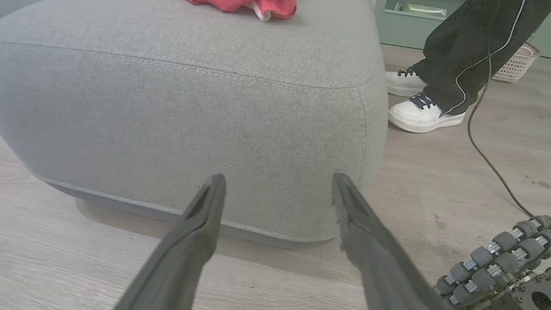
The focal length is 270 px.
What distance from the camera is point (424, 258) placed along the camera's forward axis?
0.501 meters

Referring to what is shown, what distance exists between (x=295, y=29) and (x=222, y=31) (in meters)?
0.083

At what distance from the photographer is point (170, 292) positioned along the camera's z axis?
68 mm

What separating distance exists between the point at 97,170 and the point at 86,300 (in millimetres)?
209

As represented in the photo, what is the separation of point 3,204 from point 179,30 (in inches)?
21.94

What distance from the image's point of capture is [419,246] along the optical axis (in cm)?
52.2

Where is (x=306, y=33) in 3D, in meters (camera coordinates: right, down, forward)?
(0.035, -0.141, 0.311)

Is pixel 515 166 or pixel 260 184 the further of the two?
pixel 515 166

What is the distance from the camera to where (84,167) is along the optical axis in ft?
1.270

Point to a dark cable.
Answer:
(482,154)

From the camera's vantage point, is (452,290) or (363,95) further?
(452,290)

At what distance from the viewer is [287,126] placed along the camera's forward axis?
277 millimetres

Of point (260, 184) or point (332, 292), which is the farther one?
point (332, 292)

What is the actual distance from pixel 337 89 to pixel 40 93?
349mm

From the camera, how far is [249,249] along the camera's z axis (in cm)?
49.4

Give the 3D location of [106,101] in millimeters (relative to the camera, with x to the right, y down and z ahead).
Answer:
(-190, -60, 308)

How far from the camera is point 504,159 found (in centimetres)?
75.2

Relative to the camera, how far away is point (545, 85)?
1207mm
